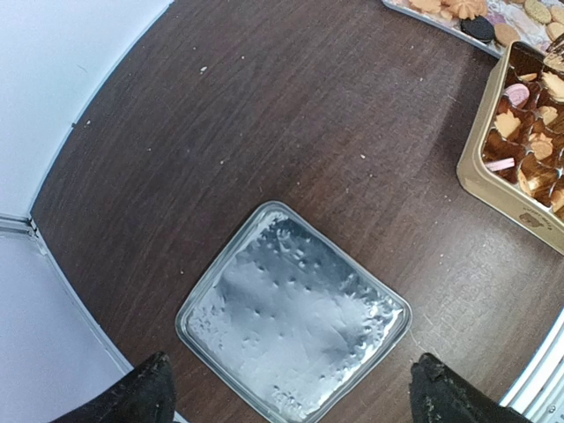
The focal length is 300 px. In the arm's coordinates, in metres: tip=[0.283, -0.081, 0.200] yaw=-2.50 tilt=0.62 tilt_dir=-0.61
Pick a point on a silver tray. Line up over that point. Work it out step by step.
Silver tray: at (286, 317)
Spot straight below the gripper: (335, 306)
Offset right in the image ≈ -0.048 m
Offset up in the image ≈ -0.013 m
Image right, in the arm's axes = (cos(yaw), sin(yaw)) = (cos(-2.50), sin(-2.50)) = (-0.801, -0.598)
Image up, in the arm's axes = (-sin(yaw), cos(yaw)) = (0.598, -0.801)
Move = offset right · image right + offset up · image up = -0.048 · (-0.801, -0.598) + (-0.013) · (0.598, -0.801) = (0.031, 0.039) m
Target = tip + move = (0.283, -0.081) + (0.031, 0.039) = (0.314, -0.042) m
Length of the move = √(0.031² + 0.039²) = 0.050 m
Lined up to begin with (within 0.02 m)? 0.050 ≥ 0.02, so no
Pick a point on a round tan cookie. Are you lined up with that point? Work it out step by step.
Round tan cookie: at (506, 34)
Spot straight below the gripper: (335, 306)
Offset right in the image ≈ 0.243 m
Offset up in the image ≈ 0.320 m
Image right, in the arm's axes = (cos(yaw), sin(yaw)) = (cos(-2.50), sin(-2.50)) = (-0.801, -0.598)
Image up, in the arm's axes = (-sin(yaw), cos(yaw)) = (0.598, -0.801)
Move = offset right · image right + offset up · image up = 0.243 · (-0.801, -0.598) + 0.320 · (0.598, -0.801) = (-0.003, -0.402) m
Target = tip + move = (0.283, -0.081) + (-0.003, -0.402) = (0.280, -0.483) m
Length of the move = √((-0.003)² + (-0.402)²) = 0.402 m
Lined up (within 0.02 m)? 0.402 ≥ 0.02, so no
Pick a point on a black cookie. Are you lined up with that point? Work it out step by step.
Black cookie: at (478, 28)
Spot straight below the gripper: (335, 306)
Offset right in the image ≈ 0.197 m
Offset up in the image ≈ 0.317 m
Image right, in the arm's axes = (cos(yaw), sin(yaw)) = (cos(-2.50), sin(-2.50)) = (-0.801, -0.598)
Image up, in the arm's axes = (-sin(yaw), cos(yaw)) = (0.598, -0.801)
Move = offset right · image right + offset up · image up = 0.197 · (-0.801, -0.598) + 0.317 · (0.598, -0.801) = (0.032, -0.372) m
Target = tip + move = (0.283, -0.081) + (0.032, -0.372) = (0.315, -0.453) m
Length of the move = √(0.032² + (-0.372)²) = 0.373 m
Lined up (within 0.02 m)? 0.373 ≥ 0.02, so no
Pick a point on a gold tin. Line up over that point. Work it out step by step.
Gold tin: at (522, 59)
Spot straight below the gripper: (335, 306)
Offset right in the image ≈ 0.231 m
Offset up in the image ≈ 0.257 m
Image right, in the arm's axes = (cos(yaw), sin(yaw)) = (cos(-2.50), sin(-2.50)) = (-0.801, -0.598)
Image up, in the arm's axes = (-sin(yaw), cos(yaw)) = (0.598, -0.801)
Move = offset right · image right + offset up · image up = 0.231 · (-0.801, -0.598) + 0.257 · (0.598, -0.801) = (-0.031, -0.344) m
Target = tip + move = (0.283, -0.081) + (-0.031, -0.344) = (0.252, -0.425) m
Length of the move = √((-0.031)² + (-0.344)²) = 0.345 m
Lined up to begin with (within 0.02 m)? 0.345 ≥ 0.02, so no
